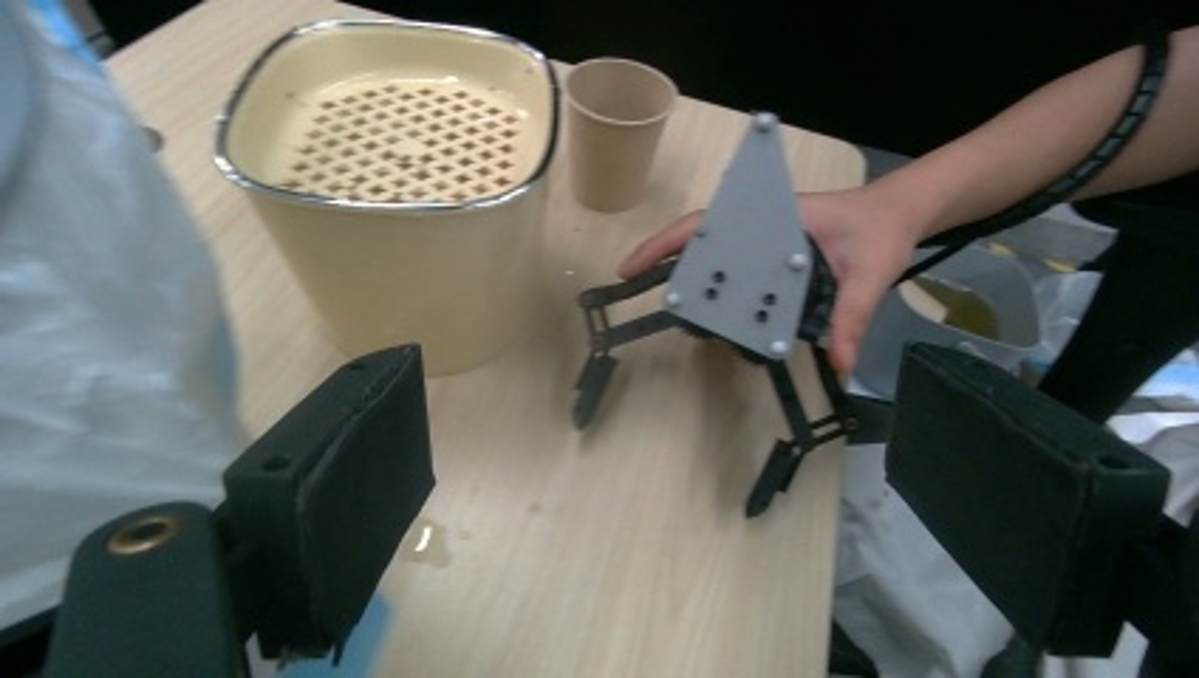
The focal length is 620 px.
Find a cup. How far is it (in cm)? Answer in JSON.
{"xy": [623, 94], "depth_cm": 42.2}
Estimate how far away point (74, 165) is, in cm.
8.5
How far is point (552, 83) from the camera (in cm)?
29.7
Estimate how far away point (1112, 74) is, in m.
0.315
